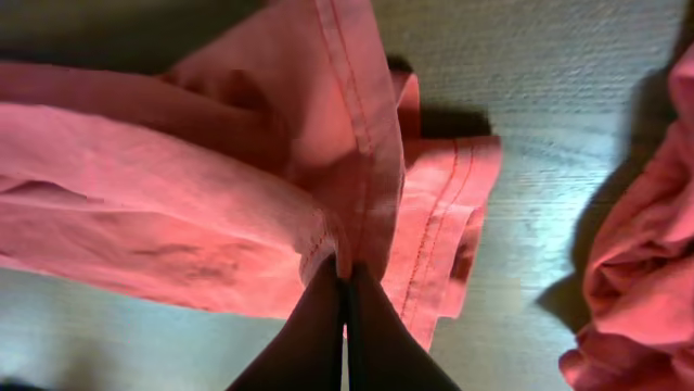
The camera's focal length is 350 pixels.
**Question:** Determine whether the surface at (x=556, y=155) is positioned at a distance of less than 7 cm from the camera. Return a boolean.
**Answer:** false

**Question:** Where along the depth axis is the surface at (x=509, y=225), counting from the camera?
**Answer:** approx. 17.6 cm

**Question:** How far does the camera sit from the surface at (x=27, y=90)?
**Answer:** approx. 19.2 cm

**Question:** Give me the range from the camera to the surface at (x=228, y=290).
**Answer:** approx. 24.4 cm

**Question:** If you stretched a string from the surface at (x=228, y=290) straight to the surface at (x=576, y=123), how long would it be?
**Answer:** approx. 22.4 cm

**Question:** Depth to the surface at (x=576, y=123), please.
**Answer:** approx. 14.5 cm

